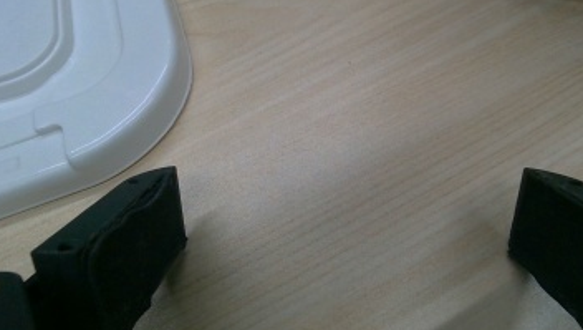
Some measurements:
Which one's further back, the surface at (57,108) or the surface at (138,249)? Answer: surface at (57,108)
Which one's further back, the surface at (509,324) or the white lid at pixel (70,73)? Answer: white lid at pixel (70,73)
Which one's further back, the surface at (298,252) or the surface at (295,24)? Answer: surface at (295,24)
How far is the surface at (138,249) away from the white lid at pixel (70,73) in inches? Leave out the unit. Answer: 3.2
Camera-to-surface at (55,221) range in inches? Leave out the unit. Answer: 4.3
